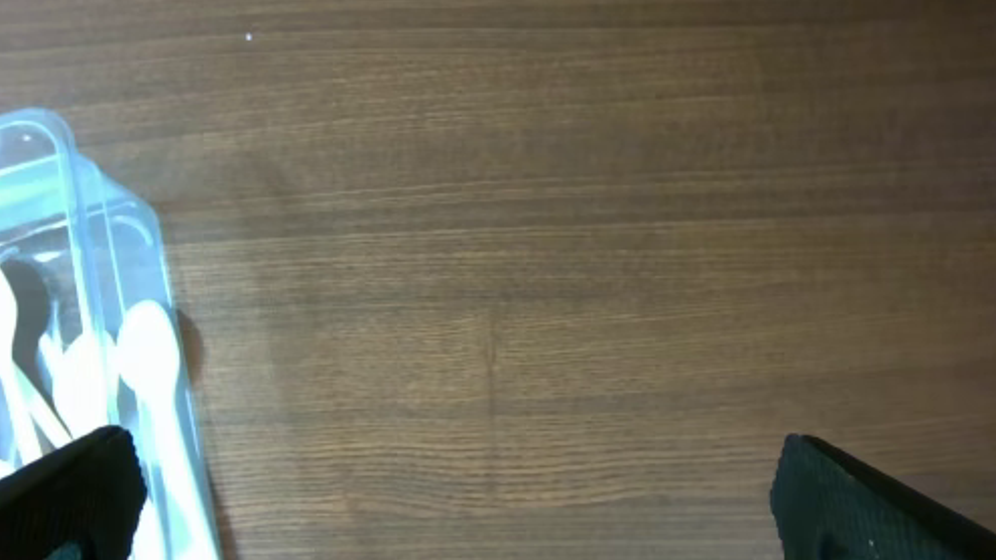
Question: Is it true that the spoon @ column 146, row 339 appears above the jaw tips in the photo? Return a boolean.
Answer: True.

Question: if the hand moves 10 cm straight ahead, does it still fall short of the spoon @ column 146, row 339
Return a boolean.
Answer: True

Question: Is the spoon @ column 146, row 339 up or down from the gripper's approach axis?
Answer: Move down.

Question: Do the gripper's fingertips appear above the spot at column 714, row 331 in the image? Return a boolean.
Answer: False.

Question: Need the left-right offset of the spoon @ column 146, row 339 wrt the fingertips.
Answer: 164 mm left, more or less.

